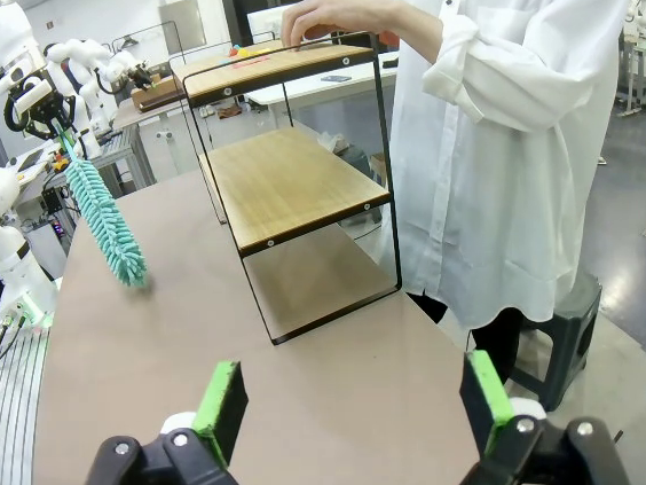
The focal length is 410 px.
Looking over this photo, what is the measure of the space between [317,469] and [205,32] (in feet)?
22.20

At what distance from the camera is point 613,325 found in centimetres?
128.8

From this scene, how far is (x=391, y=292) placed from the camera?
0.60 meters

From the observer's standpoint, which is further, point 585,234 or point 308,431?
point 585,234

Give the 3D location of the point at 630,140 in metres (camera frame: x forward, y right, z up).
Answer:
(2.571, 2.440, 0.824)

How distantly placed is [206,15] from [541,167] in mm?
6648

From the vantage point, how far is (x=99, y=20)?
484.4 centimetres

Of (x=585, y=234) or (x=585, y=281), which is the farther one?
(x=585, y=234)

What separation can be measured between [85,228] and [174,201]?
0.28 m

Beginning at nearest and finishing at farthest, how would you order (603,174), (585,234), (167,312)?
(167,312)
(585,234)
(603,174)

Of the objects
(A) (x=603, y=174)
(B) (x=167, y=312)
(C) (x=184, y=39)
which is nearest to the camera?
(B) (x=167, y=312)

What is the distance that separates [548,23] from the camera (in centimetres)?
35.7

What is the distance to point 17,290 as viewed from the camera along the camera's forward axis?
869 mm

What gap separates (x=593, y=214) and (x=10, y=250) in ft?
8.19

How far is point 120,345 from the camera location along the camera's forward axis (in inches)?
23.75

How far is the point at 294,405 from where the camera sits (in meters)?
0.47

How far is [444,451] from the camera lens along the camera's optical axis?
378 mm

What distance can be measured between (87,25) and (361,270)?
6325 millimetres

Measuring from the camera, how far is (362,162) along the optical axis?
2.32 metres

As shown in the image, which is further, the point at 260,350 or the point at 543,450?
the point at 260,350

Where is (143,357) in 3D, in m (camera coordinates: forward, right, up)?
(0.573, -0.274, -0.173)

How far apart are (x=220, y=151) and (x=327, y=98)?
1204mm

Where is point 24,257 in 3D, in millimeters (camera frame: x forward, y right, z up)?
(864, -766, -36)
